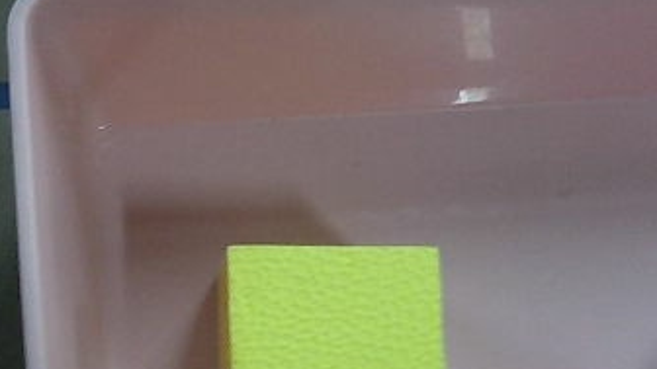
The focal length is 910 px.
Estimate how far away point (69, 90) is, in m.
0.286
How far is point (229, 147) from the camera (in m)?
0.329
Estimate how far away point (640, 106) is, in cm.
35.3
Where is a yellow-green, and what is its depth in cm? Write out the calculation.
Position in the image: (331, 327)
Opposite edges: (221, 358), (444, 358)
Apparent span = 444 - 221 = 223 px
True span ≈ 6.3 cm
Distance = focal length * true span / apparent span = 910 * 6.3 / 223 = 25.7 cm
